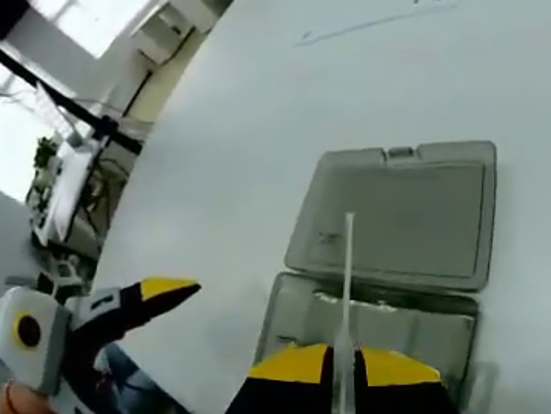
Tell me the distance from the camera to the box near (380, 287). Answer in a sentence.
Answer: Relative to the camera, the box near (380, 287) sits at a depth of 214 mm.
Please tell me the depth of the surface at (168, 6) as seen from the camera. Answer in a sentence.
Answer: From the viewpoint of this photo, the surface at (168, 6) is 3849 mm away.
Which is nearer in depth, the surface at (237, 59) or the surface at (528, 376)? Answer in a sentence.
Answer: Between the surface at (528, 376) and the surface at (237, 59), the nearer to the camera turns out to be the surface at (528, 376).
